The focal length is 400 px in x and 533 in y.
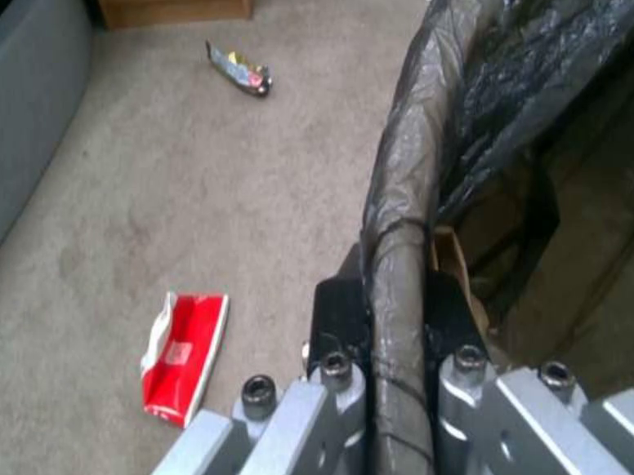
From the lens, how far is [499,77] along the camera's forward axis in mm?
151

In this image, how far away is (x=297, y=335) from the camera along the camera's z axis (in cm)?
57.6

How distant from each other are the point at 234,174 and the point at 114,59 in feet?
1.566

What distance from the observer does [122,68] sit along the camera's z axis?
3.253ft

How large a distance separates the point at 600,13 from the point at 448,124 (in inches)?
2.76

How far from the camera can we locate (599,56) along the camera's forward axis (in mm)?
146

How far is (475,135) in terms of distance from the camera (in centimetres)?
15.9

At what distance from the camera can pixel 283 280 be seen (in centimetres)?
62.9

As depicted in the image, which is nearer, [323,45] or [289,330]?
[289,330]

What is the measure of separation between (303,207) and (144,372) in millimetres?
320

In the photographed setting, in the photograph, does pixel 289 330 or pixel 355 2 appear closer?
pixel 289 330

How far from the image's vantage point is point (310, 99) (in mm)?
890

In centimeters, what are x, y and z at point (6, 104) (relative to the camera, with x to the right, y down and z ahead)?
(-51.8, -16.8, 71.5)

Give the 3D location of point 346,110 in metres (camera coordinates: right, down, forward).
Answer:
(0.064, -0.200, 0.860)

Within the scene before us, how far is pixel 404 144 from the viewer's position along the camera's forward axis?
0.129m

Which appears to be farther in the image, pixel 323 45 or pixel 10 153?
pixel 323 45

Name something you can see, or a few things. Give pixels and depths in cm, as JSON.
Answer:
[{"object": "red packet", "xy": [184, 356], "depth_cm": 55.1}]

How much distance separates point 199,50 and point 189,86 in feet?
0.404
